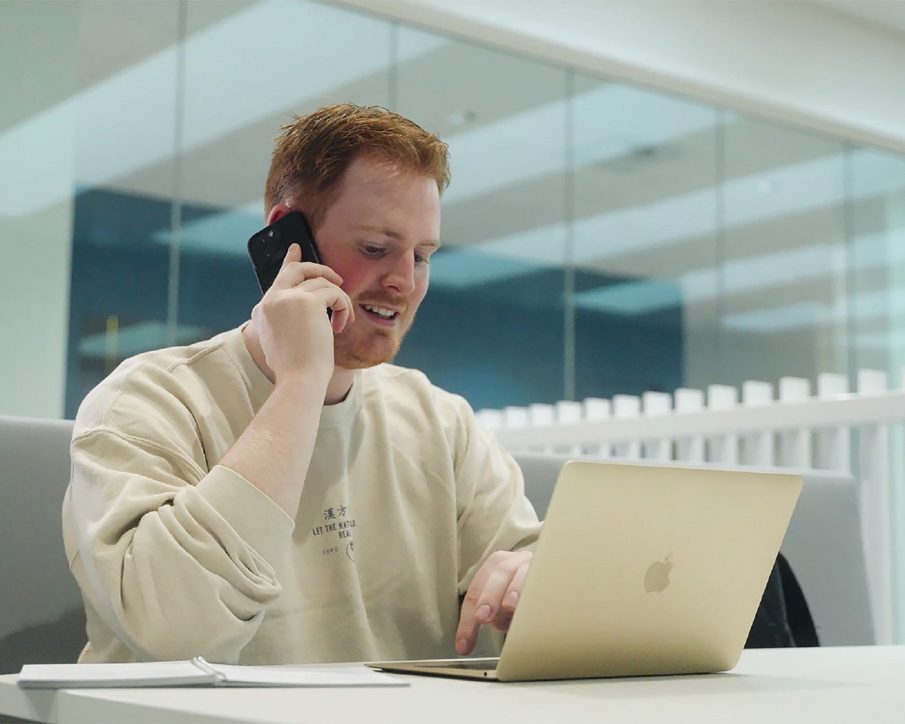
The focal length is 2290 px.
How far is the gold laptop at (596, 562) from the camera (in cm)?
202.3
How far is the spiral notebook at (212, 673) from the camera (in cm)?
188.8
